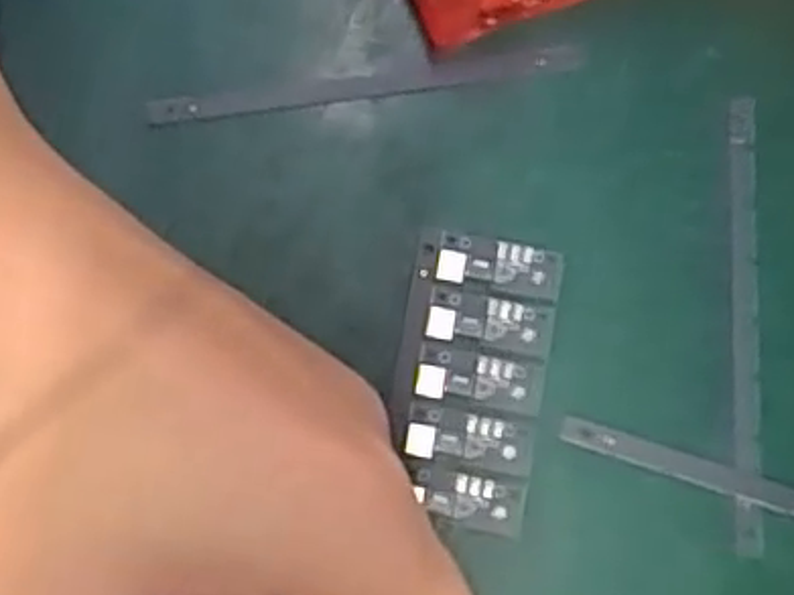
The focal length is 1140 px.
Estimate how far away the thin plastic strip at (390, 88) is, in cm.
24.5
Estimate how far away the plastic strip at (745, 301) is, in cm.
23.5
